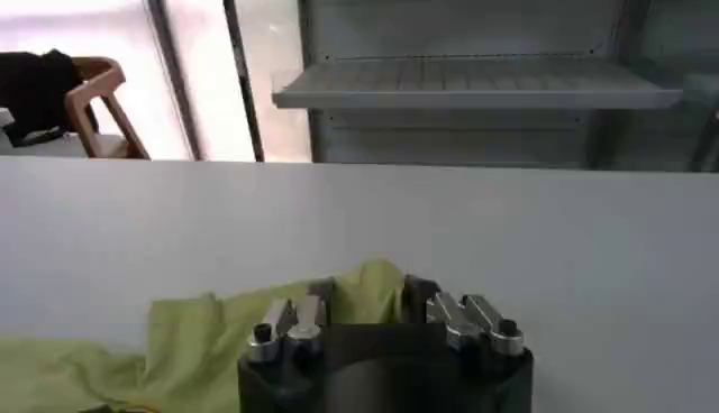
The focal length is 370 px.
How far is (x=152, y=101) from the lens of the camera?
5.668 ft

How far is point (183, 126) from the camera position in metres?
1.717

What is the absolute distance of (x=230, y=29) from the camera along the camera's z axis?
761 millimetres

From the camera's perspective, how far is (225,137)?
1.747m

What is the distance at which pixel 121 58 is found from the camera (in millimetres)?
1638

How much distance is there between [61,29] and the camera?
161.8 centimetres

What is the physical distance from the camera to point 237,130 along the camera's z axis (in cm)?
171.2

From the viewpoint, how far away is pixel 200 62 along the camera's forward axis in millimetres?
1564

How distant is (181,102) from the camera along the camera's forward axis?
167.3cm
